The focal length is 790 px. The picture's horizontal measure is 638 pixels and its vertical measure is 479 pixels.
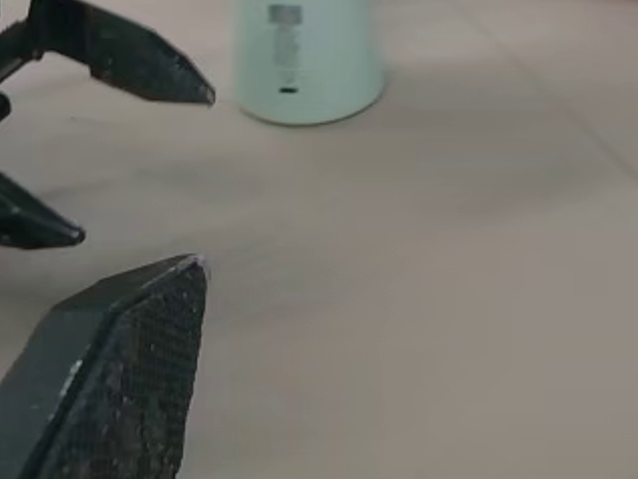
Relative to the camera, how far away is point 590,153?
0.38 m

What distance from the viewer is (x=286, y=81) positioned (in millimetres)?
392

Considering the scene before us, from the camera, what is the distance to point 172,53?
28.4 cm

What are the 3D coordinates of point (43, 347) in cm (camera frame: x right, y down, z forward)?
(-2.5, 1.0, 7.5)

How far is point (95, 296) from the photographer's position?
0.08 m

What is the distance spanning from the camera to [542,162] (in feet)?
1.23

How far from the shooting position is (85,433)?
0.07 meters

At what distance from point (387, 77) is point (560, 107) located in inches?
3.88

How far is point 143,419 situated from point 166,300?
1.4 cm

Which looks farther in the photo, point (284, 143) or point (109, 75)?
point (284, 143)

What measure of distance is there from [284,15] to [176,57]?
10.4cm

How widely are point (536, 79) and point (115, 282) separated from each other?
0.38 meters

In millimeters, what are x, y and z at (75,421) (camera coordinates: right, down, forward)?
(-19, 15, 67)

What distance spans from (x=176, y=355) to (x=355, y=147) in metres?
0.31

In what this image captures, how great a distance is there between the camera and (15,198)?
0.25m

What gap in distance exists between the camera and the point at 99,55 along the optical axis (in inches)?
11.48

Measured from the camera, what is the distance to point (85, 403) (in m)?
0.07

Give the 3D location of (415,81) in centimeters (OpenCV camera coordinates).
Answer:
(5.4, -8.8, 43.8)

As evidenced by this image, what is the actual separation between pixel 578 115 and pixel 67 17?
252mm
